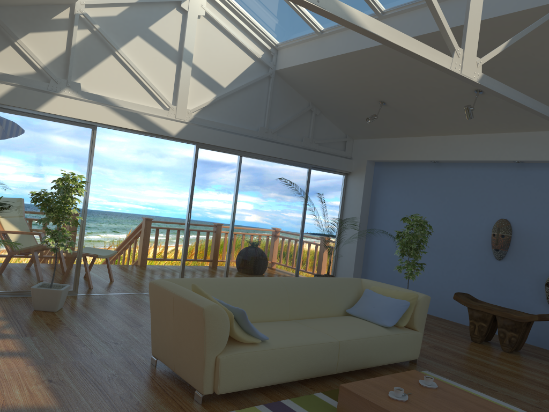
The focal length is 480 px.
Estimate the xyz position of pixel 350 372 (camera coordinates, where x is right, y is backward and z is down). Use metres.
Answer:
(0.63, -3.98, 1.39)

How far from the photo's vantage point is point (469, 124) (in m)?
6.15

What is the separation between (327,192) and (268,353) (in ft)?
16.0

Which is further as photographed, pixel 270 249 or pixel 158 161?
pixel 158 161

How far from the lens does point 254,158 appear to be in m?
6.85

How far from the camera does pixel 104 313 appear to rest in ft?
16.0

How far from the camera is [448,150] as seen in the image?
661 centimetres

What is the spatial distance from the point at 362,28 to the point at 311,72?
4347 mm

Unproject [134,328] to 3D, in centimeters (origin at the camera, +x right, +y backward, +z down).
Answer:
(-132, -449, 115)

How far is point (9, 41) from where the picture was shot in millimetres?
4918

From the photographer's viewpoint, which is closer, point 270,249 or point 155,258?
point 270,249

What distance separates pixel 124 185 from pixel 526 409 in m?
10.6

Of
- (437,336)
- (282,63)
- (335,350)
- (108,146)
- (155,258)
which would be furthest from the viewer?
(108,146)

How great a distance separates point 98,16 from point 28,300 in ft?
10.6

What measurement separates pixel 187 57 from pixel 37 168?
2.27 m

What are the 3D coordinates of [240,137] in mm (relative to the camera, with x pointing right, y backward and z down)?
(-473, -6605, -957)

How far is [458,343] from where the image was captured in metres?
5.36

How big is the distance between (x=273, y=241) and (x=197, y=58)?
9.32 feet

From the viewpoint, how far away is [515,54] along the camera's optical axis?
467cm

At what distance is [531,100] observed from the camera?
3.50 metres

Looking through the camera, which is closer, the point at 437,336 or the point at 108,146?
the point at 437,336

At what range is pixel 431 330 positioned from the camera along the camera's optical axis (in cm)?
584

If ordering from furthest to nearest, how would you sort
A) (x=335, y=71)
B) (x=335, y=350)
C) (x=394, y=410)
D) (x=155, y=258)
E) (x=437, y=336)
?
(x=155, y=258), (x=335, y=71), (x=437, y=336), (x=335, y=350), (x=394, y=410)
